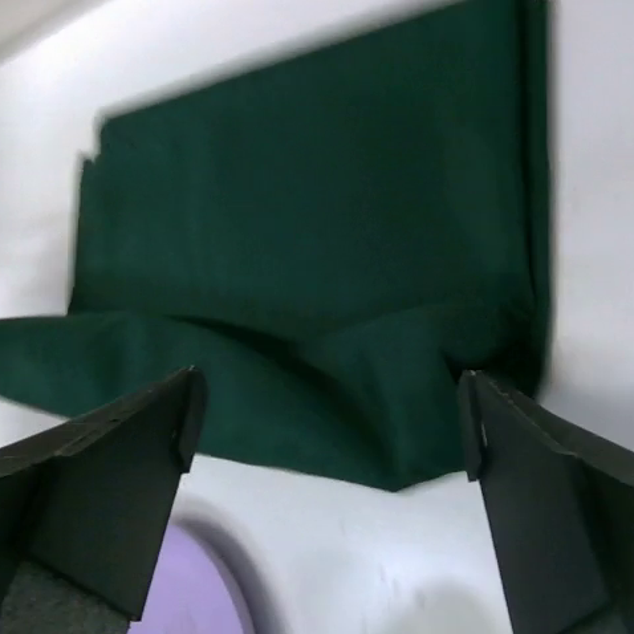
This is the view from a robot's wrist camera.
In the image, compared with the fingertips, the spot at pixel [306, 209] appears higher.
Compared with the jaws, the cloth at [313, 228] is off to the left.
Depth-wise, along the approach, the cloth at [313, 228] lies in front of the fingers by 20.2 cm.
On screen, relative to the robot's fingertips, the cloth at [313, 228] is higher.
